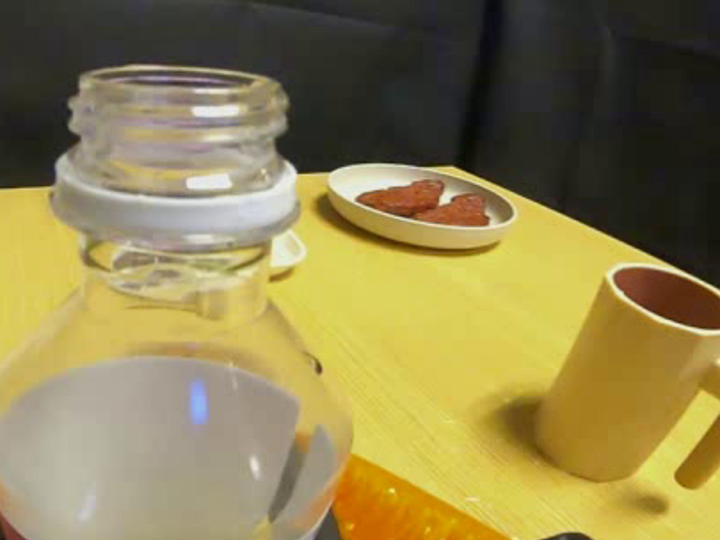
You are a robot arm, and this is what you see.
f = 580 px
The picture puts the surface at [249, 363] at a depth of 85 millimetres.
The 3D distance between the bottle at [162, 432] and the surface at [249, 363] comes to 18 millimetres.
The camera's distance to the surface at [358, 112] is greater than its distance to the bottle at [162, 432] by 812 millimetres.
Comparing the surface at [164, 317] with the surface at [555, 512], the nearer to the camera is the surface at [164, 317].
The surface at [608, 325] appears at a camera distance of 245 millimetres.
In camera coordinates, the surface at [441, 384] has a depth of 330 millimetres.
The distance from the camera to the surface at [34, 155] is 581 millimetres.
